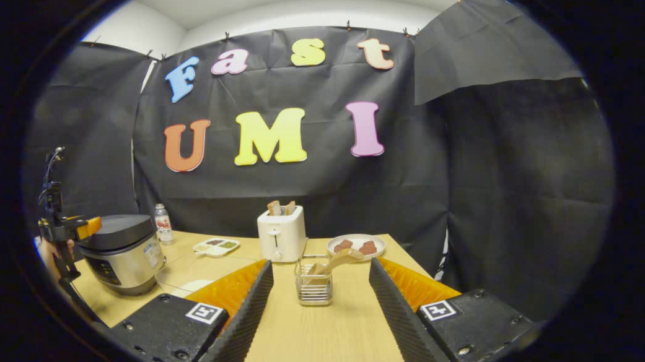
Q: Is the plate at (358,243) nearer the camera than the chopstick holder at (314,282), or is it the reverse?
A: the chopstick holder
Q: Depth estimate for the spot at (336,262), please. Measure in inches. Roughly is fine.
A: 12 inches
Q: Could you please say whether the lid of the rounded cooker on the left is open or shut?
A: The lid of the cooker is shut.
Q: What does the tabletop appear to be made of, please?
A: The tabletop appears to be made of light-coloured wood.
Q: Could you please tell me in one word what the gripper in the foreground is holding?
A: Nothing
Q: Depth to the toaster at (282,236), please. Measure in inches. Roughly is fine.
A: 21 inches
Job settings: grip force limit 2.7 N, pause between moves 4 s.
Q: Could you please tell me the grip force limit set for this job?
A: The grip force limit is 2.7 N.
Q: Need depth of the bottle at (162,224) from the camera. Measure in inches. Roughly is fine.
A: 22 inches
